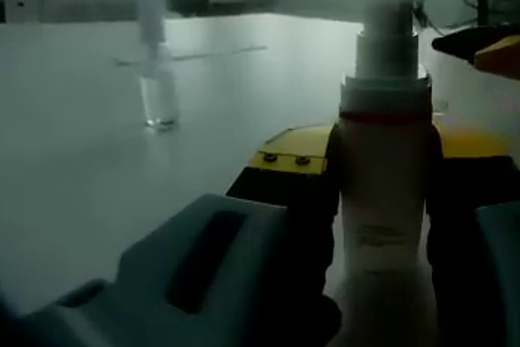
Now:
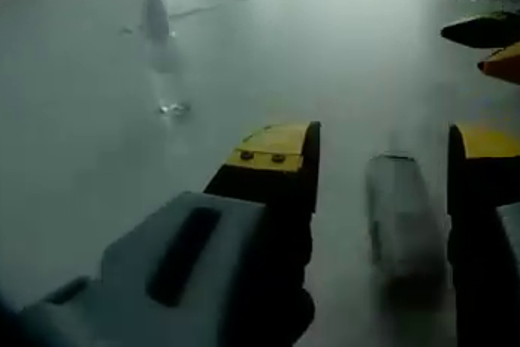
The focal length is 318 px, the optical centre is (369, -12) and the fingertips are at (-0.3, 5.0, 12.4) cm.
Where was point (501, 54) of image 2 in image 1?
[491, 47]
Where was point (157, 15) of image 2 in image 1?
[154, 23]
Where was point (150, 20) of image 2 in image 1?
[146, 26]
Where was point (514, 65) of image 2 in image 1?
[506, 57]
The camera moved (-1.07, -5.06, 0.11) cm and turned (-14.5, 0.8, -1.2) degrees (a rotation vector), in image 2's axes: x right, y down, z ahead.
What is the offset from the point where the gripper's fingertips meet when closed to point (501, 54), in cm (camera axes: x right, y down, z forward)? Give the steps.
In image 1: (491, 47)
Lens distortion: large, but it has little effect on this depth
Without the rotation = (491, 47) rotated by (14.5, -0.8, 1.2) degrees = (484, -32)
Shift in y = -32 - 54 = -86 px
Pixels from centre = -32 - (-12) = -20 px
Depth = (focal length * move down - pixels from centre * move ahead) / shift = (318 * (-5.06) - (-20) * 0.11) / (-86) = (-1609.08 - (-2.2)) / (-86) = -1606.88 / (-86) = 18.7 cm
Right of the camera: about 8.4 cm
Down from the camera: about 4.2 cm
From the fingertips = (right, down, depth) - fingertips = (8.4, 4.2, 18.7) - (-0.3, 5.0, 12.4) = (8.7, -0.8, 6.3) cm
Is that point where the fingertips would close? no
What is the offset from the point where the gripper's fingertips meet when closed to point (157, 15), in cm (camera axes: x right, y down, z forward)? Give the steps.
In image 1: (154, 23)
Lens distortion: large, but it has little effect on this depth
Without the rotation = (154, 23) rotated by (14.5, -0.8, 1.2) degrees = (146, -63)
Shift in y = -63 - 15 = -78 px
Pixels from centre = -63 - (-12) = -51 px
Depth = (focal length * move down - pixels from centre * move ahead) / shift = (318 * (-5.06) - (-51) * 0.11) / (-78) = (-1609.08 - (-5.61)) / (-78) = -1603.47 / (-78) = 20.6 cm
Right of the camera: about -16.4 cm
Down from the camera: about 2.1 cm
From the fingertips = (right, down, depth) - fingertips = (-16.4, 2.1, 20.6) - (-0.3, 5.0, 12.4) = (-16.1, -2.9, 8.2) cm
Is that point where the fingertips would close? no
